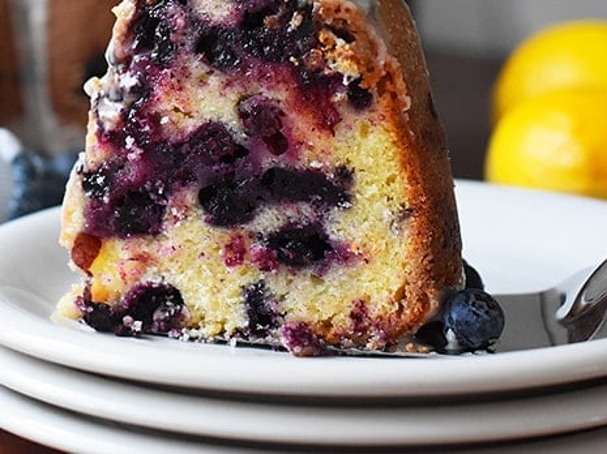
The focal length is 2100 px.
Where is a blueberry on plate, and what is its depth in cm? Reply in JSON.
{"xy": [473, 320], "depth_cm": 47.4}
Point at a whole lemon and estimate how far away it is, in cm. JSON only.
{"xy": [602, 72], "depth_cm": 71.5}
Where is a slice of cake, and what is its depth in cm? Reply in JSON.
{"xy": [264, 149], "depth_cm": 48.9}
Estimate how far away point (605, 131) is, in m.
0.619
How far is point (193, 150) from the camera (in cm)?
49.4
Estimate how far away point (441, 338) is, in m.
0.480
